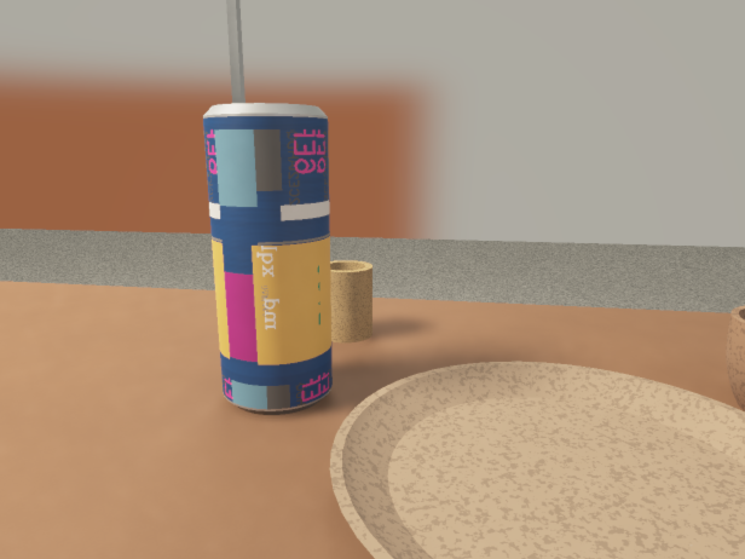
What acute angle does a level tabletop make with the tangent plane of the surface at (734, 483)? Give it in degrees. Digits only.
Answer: 0
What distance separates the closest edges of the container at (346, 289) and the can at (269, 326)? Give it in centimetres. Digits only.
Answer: 4.9
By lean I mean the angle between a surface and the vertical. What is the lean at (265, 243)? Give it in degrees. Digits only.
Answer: 0
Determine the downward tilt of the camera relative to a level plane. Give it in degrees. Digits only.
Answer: 14
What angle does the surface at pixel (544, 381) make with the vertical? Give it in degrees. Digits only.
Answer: 60
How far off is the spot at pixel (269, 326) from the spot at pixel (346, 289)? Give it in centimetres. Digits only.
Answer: 10.2
